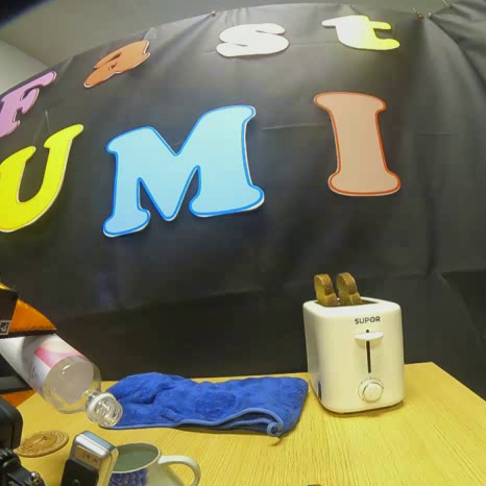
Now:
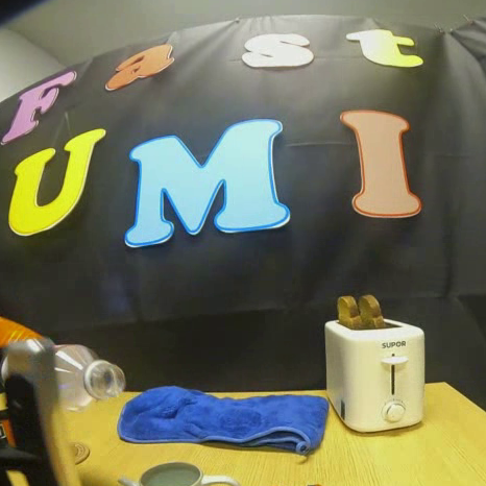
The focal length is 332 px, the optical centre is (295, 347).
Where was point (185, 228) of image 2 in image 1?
[161, 215]
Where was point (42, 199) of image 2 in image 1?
[23, 195]
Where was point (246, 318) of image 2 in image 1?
[224, 302]
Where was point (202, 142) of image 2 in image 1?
[177, 131]
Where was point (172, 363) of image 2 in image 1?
[152, 350]
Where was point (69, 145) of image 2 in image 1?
[48, 142]
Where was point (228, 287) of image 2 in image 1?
[205, 271]
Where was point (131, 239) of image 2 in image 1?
[109, 229]
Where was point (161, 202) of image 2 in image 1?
[137, 191]
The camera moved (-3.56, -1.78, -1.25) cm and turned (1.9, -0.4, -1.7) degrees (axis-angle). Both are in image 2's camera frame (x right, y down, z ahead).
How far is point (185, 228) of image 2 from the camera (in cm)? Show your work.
In image 1: (161, 215)
Lens distortion: too large to triangulate
Depth ≈ 62.2 cm
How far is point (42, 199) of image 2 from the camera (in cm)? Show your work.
In image 1: (23, 195)
Lens distortion: too large to triangulate
Depth ≈ 58.5 cm
